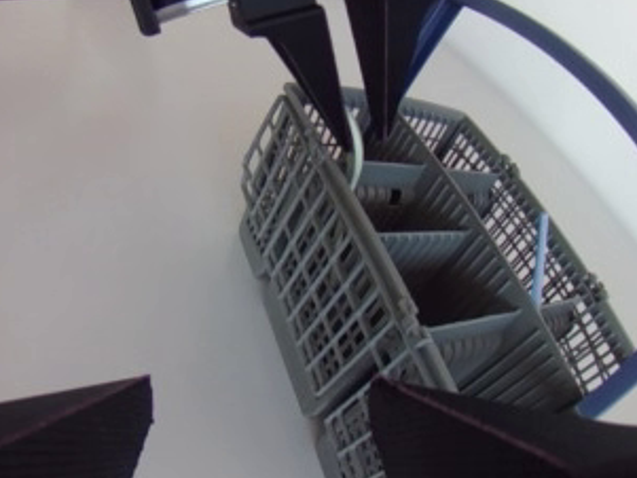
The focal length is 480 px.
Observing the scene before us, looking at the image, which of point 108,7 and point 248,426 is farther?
point 108,7

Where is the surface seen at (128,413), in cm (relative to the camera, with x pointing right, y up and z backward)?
(-4.0, -3.7, -9.2)

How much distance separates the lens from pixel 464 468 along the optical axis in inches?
2.64

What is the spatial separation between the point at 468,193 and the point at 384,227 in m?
0.067

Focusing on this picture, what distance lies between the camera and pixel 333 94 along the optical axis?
20.2 cm

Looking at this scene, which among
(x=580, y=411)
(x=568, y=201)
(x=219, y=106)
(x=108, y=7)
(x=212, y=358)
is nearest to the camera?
(x=580, y=411)

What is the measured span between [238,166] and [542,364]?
0.920ft

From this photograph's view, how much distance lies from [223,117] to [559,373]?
35.3 centimetres

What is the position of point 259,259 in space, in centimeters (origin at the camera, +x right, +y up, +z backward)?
(-3.8, -1.3, -30.6)

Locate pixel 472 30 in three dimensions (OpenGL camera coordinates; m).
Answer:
(0.311, 0.410, -0.854)

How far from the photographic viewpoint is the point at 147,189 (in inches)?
13.15

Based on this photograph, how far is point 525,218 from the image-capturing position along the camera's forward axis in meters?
0.290

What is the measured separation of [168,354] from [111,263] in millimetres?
72

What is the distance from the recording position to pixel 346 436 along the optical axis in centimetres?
21.9

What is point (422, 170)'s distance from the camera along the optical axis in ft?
0.887

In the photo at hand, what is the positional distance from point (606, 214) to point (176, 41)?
652mm

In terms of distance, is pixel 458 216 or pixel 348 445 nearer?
pixel 348 445

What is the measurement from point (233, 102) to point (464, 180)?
0.257 metres

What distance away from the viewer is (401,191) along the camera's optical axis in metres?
0.274

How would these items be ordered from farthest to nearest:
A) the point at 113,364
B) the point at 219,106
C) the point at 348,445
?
the point at 219,106
the point at 113,364
the point at 348,445

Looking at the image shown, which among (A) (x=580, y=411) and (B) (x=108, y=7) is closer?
(A) (x=580, y=411)

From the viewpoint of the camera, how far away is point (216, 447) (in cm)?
22.8

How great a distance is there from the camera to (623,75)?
62.6cm
